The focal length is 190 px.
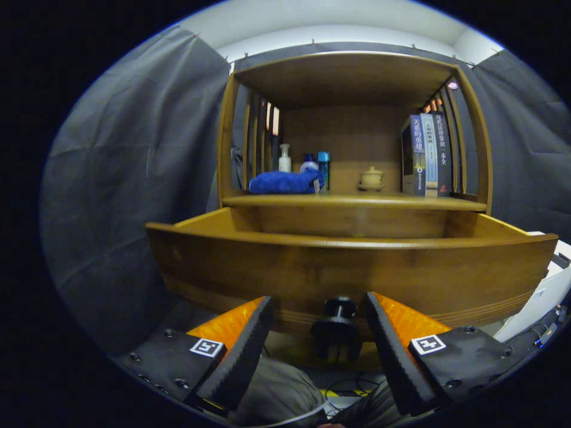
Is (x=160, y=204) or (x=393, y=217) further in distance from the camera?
(x=160, y=204)

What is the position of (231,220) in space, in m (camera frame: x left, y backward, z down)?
(0.113, -0.396, 0.014)

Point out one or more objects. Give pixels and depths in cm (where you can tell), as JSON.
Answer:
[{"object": "white bottle", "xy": [285, 159], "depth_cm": 67.0}, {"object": "blue cloth", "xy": [282, 182], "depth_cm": 47.6}, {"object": "blue bottle", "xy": [323, 169]}, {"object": "small lidded cup", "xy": [372, 178], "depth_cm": 54.2}, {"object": "wooden drawer", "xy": [351, 267]}]

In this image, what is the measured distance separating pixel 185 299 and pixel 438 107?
0.787 metres

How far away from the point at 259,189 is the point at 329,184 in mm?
304

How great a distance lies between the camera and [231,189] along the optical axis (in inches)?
16.69

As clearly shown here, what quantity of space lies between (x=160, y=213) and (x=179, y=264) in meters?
0.670

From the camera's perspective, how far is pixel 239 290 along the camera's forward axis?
18.7 cm

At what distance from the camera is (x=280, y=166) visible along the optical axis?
678mm

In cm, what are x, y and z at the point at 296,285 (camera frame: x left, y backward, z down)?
(-0.8, -16.1, 7.2)

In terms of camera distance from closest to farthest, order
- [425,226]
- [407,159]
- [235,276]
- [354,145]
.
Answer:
[235,276] < [425,226] < [407,159] < [354,145]

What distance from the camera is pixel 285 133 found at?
714mm

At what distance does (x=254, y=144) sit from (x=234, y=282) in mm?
461

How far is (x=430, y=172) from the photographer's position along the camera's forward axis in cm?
37.0

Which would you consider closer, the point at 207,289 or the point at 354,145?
the point at 207,289

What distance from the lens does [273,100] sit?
582mm

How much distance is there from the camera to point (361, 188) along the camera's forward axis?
58.7cm

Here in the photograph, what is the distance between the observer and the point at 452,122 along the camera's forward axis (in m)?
0.293
